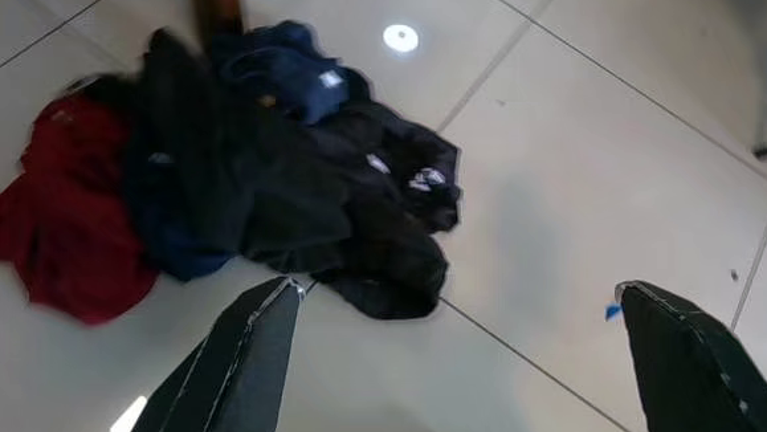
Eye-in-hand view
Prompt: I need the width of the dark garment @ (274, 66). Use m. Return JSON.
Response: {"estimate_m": 0.198}

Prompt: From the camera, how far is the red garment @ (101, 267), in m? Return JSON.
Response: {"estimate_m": 0.711}

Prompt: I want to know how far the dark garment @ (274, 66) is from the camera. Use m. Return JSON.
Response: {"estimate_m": 0.757}

